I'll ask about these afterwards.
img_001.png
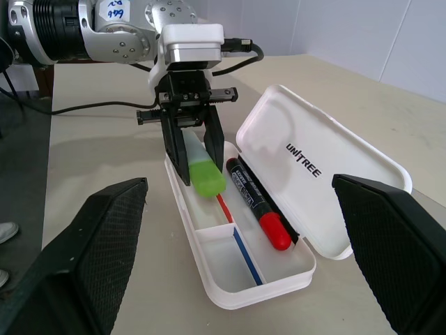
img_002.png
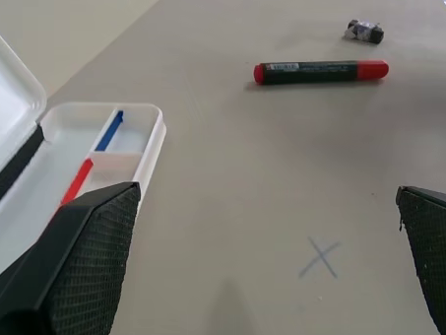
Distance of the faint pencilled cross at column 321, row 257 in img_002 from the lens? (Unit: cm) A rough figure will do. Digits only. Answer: 21
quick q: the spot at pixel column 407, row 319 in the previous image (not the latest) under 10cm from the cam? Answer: yes
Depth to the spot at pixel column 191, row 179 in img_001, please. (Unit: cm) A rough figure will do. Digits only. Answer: 27
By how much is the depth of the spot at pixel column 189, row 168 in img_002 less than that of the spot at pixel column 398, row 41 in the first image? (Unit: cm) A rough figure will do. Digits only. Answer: 36
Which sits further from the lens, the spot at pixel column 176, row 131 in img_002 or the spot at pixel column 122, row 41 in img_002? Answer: spot at pixel column 122, row 41 in img_002
